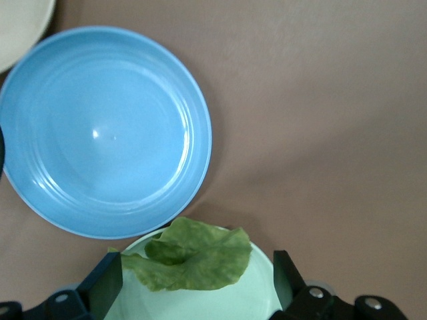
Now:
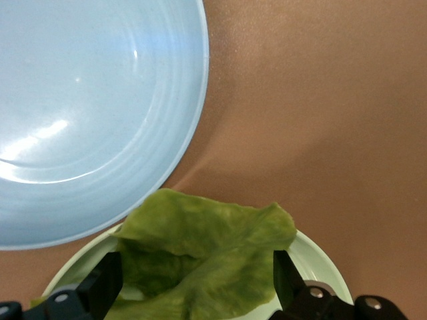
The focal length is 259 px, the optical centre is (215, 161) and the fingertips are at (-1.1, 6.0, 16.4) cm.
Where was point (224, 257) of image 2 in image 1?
[210, 252]
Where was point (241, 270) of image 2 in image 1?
[220, 262]
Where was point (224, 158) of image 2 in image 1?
[216, 197]
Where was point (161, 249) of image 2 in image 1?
[176, 245]
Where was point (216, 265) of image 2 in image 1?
[205, 256]
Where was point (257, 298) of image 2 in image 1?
[227, 280]
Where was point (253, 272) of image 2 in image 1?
[227, 264]
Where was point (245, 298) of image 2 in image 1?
[220, 279]
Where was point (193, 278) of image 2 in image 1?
[192, 261]
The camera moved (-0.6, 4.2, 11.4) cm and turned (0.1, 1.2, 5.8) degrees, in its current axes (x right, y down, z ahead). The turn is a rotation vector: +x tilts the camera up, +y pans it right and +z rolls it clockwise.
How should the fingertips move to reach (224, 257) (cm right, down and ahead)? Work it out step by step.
Match in image 1: (210, 252)
Lens distortion: small
With the camera's turn undone = (210, 252) rotated by (-0.1, -1.2, -5.8) degrees = (214, 253)
Parallax in x = 214 - 224 = -10 px
Pixels from centre = 214 - 215 = -1 px
Depth = (focal length * move right - pixels from centre * move ahead) / parallax = (259 * (-0.6) - (-1) * 11.4) / (-10) = (-155.4 - (-11.4)) / (-10) = -144 / (-10) = 14.4 cm
Right of the camera = (x - centre x) * depth / focal length = (224 - 215) * 14.4 / 259 = 0.5 cm
Down from the camera = (y - centre y) * depth / focal length = (257 - 161) * 14.4 / 259 = 5.3 cm
From the fingertips = (right, down, depth) - fingertips = (0.5, 5.3, 14.4) - (-1.1, 6.0, 16.4) = (1.6, -0.7, -2.0) cm
Between the fingers? yes
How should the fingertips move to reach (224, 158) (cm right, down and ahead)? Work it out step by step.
Match in image 1: (216, 197)
Lens distortion: small
With the camera's turn undone = (216, 197) rotated by (-0.1, -1.2, -5.8) degrees = (214, 197)
Parallax in y = 197 - 158 = 39 px
Pixels from centre = 197 - 161 = 36 px
Depth = (focal length * move down - pixels from centre * move ahead) / parallax = (259 * 4.2 - 36 * 11.4) / 39 = (1087.8 - 410.4) / 39 = 677.4 / 39 = 17.4 cm
Right of the camera = (x - centre x) * depth / focal length = (224 - 215) * 17.4 / 259 = 0.6 cm
Down from the camera = (y - centre y) * depth / focal length = (158 - 161) * 17.4 / 259 = -0.2 cm
From the fingertips = (right, down, depth) - fingertips = (0.6, -0.2, 17.4) - (-1.1, 6.0, 16.4) = (1.7, -6.2, 1.0) cm
Between the fingers? no
